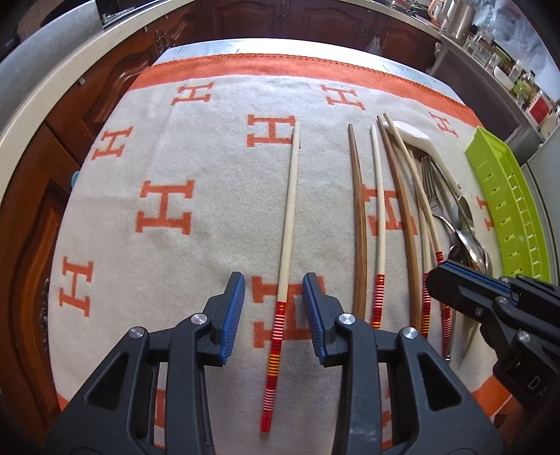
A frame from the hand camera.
distance from camera to the surface at (282,191) (inches) ... 6.1
closer to camera (the surface at (374,210) vs the surface at (165,301)) ... surface at (165,301)
the surface at (169,343) camera depth (inches) ... 2.6
distance camera to the surface at (273,70) (inches) ... 9.2
